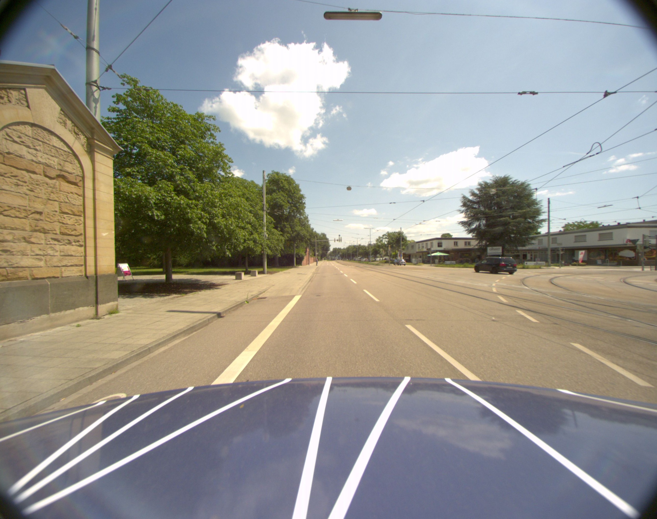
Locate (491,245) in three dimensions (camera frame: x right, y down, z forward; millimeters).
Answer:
(33462, -3368, 47858)

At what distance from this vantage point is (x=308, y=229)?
34644mm

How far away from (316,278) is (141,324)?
14307mm

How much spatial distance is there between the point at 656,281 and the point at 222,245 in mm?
27080

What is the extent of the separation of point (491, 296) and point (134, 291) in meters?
15.6

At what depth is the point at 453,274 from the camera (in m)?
21.1

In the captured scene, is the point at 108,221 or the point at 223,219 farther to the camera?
the point at 223,219

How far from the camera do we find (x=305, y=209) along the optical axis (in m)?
35.1

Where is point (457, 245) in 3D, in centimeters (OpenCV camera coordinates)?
(3376, -433, 6090)

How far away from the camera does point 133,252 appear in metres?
9.61

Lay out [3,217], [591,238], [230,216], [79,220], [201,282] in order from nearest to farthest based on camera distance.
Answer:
1. [3,217]
2. [79,220]
3. [230,216]
4. [201,282]
5. [591,238]

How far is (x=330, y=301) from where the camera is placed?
895 centimetres

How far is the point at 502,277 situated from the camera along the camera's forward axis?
18.3 m

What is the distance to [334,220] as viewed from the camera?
1587 inches

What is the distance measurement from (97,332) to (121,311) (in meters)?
2.13

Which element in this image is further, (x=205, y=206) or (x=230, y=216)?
(x=230, y=216)

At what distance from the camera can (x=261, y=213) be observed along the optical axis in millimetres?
21738

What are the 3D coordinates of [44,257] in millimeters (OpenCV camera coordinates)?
(-5884, -97, 4752)

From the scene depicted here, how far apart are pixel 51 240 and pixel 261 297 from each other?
6.77m

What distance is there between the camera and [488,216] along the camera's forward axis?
4524 centimetres

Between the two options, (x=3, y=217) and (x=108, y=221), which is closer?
(x=3, y=217)

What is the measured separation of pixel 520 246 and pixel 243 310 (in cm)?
6620

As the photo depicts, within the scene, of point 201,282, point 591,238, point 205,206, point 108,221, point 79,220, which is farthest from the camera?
point 591,238
